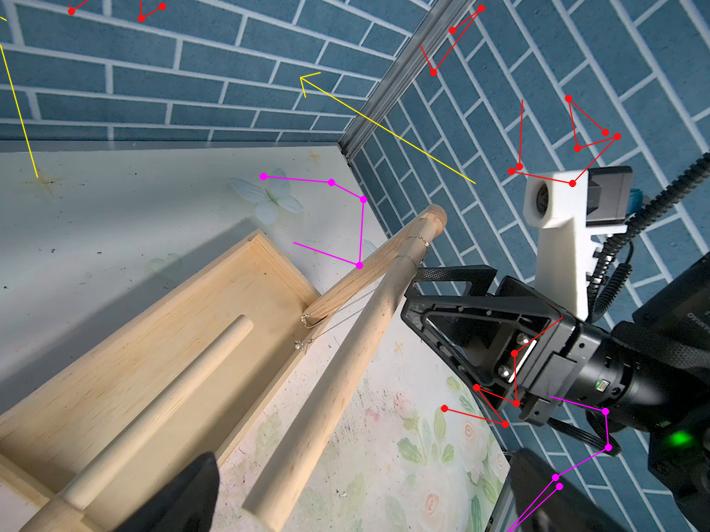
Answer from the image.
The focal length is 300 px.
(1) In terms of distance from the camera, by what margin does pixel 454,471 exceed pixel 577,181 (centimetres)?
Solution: about 32.0 centimeters
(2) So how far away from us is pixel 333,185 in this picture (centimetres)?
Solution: about 58.2 centimeters
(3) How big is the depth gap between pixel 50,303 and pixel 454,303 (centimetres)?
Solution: about 10.6 centimeters
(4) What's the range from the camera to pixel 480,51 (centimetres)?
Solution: about 47.7 centimeters
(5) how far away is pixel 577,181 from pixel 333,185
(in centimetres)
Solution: about 46.4 centimeters
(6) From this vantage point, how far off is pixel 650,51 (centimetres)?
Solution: about 35.4 centimeters
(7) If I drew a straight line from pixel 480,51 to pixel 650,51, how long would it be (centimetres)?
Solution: about 20.9 centimeters
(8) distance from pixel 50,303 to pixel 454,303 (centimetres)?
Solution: about 36.0 centimeters
